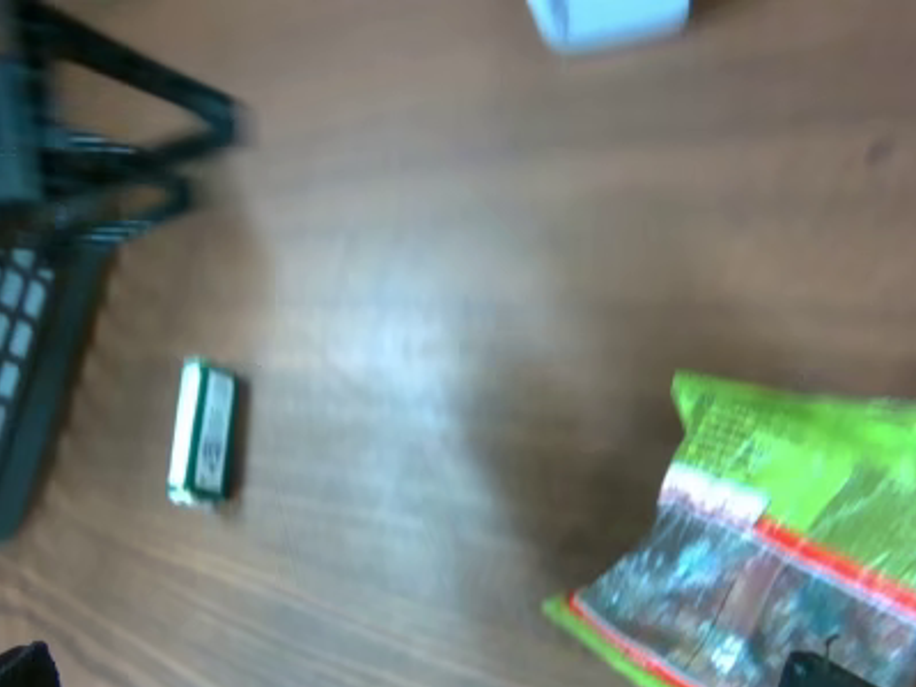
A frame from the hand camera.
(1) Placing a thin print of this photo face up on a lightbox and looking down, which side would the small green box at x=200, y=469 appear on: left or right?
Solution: Left.
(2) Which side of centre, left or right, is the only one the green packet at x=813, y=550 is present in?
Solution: Right.
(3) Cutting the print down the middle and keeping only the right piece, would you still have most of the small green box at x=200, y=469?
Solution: No.
